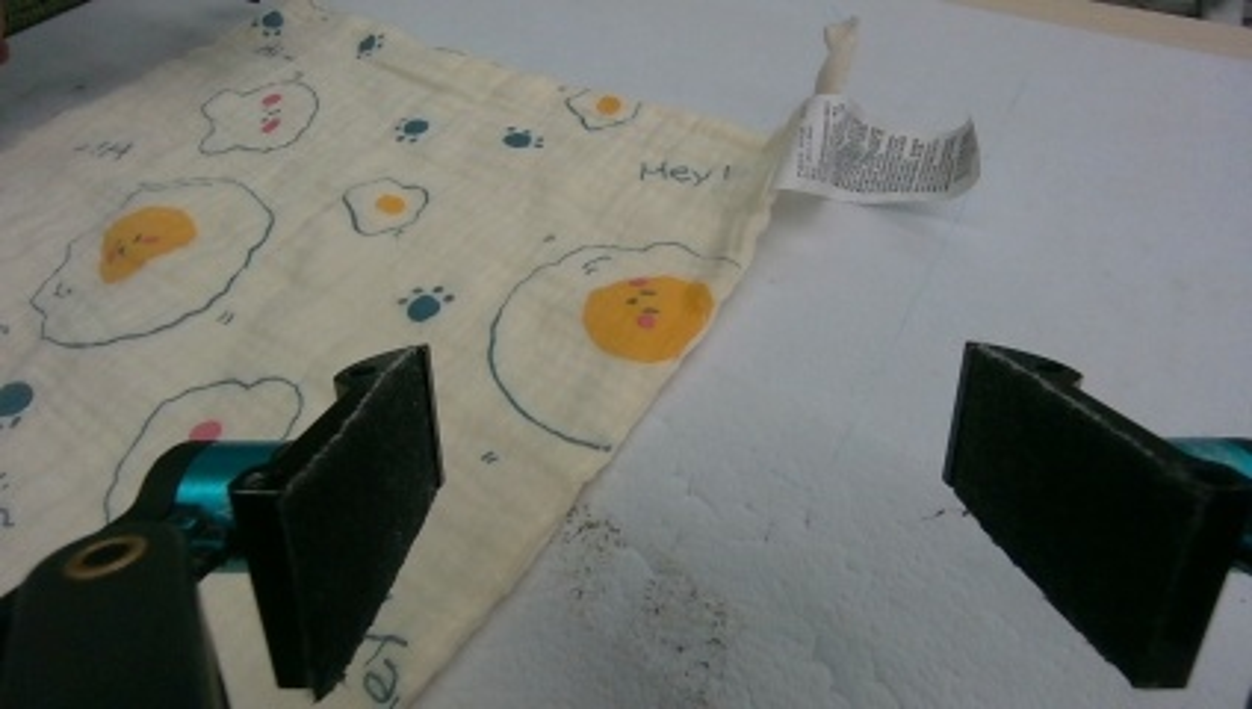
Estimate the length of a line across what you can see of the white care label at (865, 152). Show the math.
Physical size ≈ 6.0 cm
Opposite edges: (795, 139), (977, 173)
Size in the image = √((977 − 795)² + (173 − 139)²) = 185 px
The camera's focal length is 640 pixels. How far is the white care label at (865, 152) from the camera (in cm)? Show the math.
Distance = focal length × physical size / size in the image = 640 × 6.0 / 185 = 20.8 cm
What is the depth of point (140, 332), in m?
0.198
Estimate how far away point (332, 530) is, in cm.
7.0
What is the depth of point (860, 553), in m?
0.141
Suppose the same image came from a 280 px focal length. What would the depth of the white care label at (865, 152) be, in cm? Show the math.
Distance = focal length × physical size / size in the image = 280 × 6.0 / 185 = 9.1 cm
